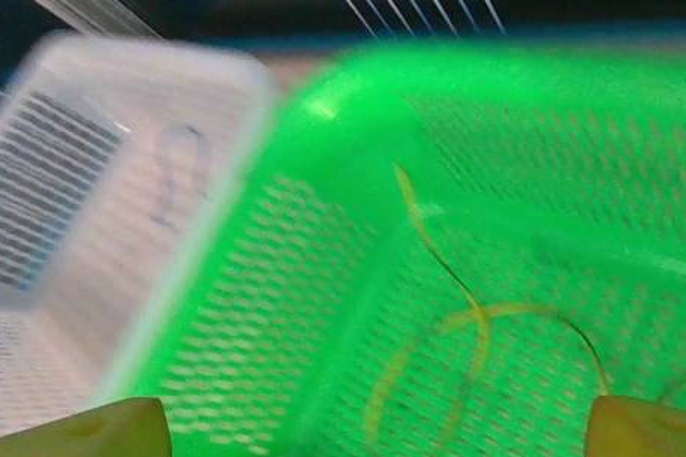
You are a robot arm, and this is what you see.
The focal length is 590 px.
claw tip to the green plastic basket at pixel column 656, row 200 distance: 7.0 in
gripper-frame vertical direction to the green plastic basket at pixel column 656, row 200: down
